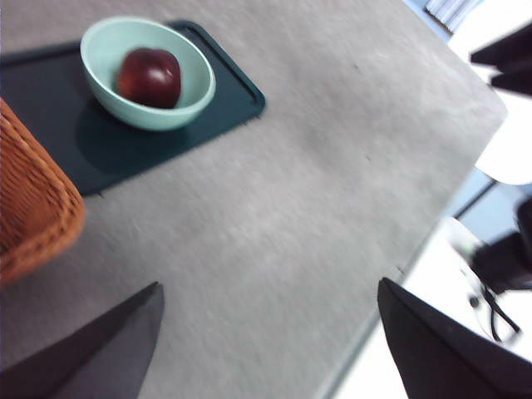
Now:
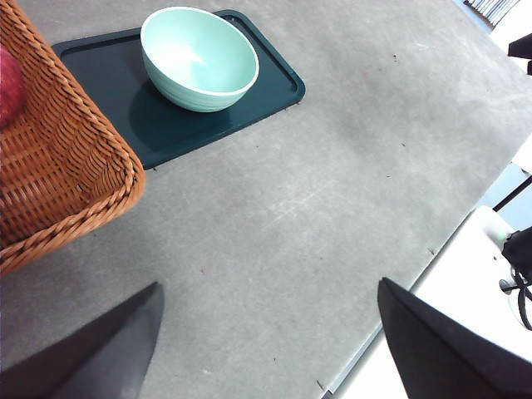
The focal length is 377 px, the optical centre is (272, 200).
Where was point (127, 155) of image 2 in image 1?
[62, 185]
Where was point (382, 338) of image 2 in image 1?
[352, 366]
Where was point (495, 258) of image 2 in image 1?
[462, 271]
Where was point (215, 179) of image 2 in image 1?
[170, 203]
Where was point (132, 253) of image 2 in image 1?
[74, 294]
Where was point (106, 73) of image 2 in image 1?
[45, 90]
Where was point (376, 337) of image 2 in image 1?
[346, 365]
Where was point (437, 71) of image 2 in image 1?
[399, 82]
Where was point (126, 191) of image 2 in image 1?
[61, 226]
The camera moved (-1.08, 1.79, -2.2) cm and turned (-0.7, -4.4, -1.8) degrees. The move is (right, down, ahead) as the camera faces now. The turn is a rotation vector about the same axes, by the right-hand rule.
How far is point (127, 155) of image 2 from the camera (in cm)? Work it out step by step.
In image 1: (62, 185)
Lens distortion: small
With the camera's turn undone = (62, 185) rotated by (0.7, 4.4, 1.8) degrees = (99, 175)
Disparity in x = 99 - 127 = -28 px
Pixels from centre = 99 - 272 = -173 px
Depth = (focal length · move right - pixels from centre · move ahead) / disparity = (377 · (-1.08) - (-173) · (-2.2)) / (-28) = (-407.16 - 380.6) / (-28) = -787.76 / (-28) = 28.1 cm
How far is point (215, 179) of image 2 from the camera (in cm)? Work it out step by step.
In image 1: (170, 203)
Lens distortion: small
With the camera's turn undone = (170, 203) rotated by (0.7, 4.4, 1.8) degrees = (201, 196)
Disparity in y = 196 - 179 = 17 px
Pixels from centre = 196 - 200 = -4 px
Depth = (focal length · move down - pixels from centre · move ahead) / disparity = (377 · 1.79 - (-4) · (-2.2)) / 17 = (674.83 - 8.8) / 17 = 666.03 / 17 = 39.2 cm
